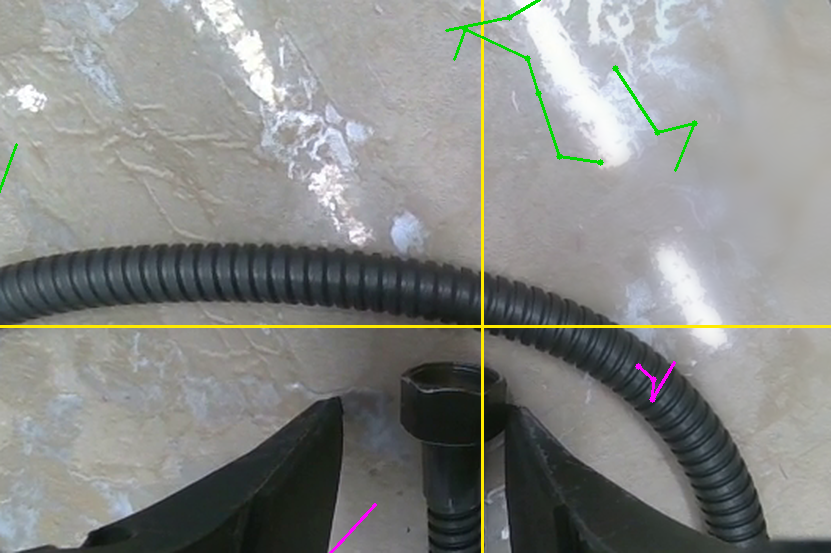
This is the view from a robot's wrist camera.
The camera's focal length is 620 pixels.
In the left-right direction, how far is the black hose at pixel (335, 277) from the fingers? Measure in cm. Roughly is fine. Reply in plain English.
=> My estimate is 2 cm left.
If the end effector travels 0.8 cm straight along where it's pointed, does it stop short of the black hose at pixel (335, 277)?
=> yes
